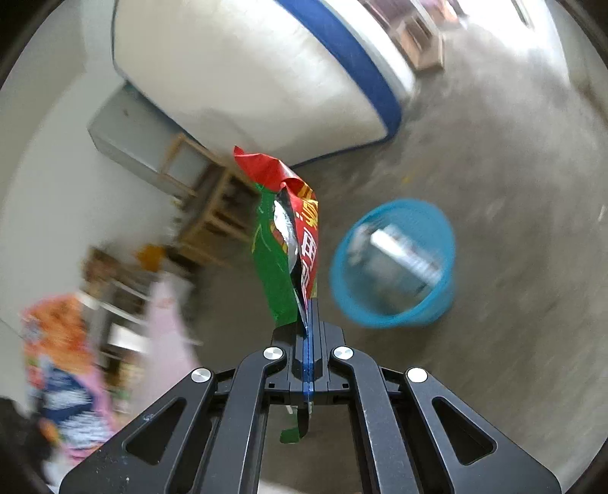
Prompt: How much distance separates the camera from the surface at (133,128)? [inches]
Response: Around 50.8 inches.

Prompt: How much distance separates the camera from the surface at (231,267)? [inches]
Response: Around 53.2 inches.

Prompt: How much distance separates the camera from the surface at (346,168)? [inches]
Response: Around 38.2 inches.

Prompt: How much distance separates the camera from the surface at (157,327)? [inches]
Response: Around 14.5 inches.

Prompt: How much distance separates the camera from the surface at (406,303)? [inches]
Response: Around 15.7 inches.

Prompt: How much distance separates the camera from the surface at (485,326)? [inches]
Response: Around 14.6 inches.

